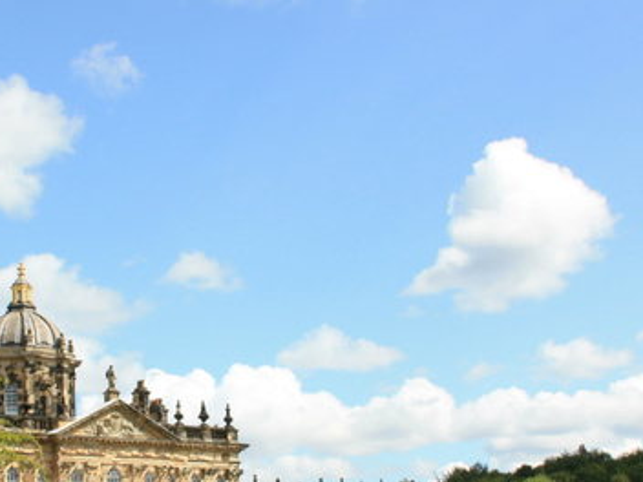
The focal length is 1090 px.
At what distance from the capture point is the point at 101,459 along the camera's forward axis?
54750 millimetres

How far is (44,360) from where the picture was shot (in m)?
58.3

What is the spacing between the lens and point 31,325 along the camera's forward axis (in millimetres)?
59573

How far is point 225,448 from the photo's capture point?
59984mm

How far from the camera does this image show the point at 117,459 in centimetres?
5535

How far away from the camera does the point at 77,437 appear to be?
2115 inches

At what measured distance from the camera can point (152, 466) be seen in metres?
56.5

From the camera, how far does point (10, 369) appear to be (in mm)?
57701
